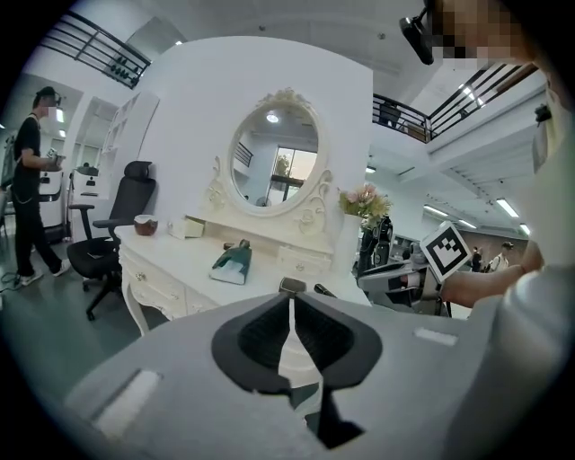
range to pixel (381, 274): 20.8 cm
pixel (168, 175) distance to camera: 77.8 cm
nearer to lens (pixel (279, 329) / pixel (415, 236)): pixel (279, 329)
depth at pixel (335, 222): 60.3 cm
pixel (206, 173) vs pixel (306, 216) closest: pixel (306, 216)
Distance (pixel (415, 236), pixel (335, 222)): 397.9 cm
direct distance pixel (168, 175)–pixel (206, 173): 41.2 cm
